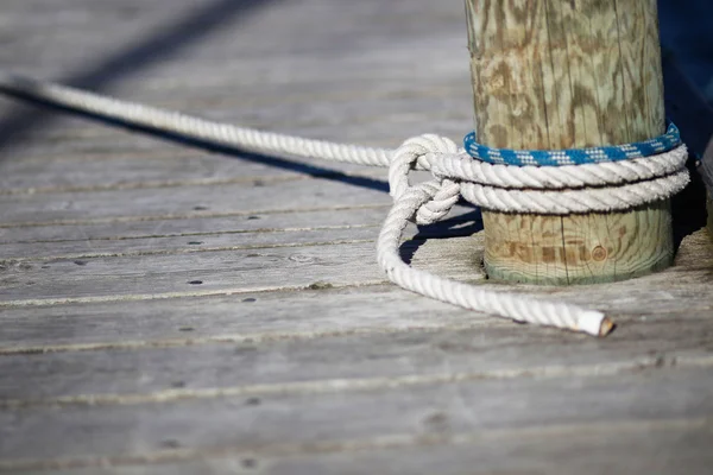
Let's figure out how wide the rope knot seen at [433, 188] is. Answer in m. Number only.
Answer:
0.1
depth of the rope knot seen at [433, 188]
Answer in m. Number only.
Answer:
1.8
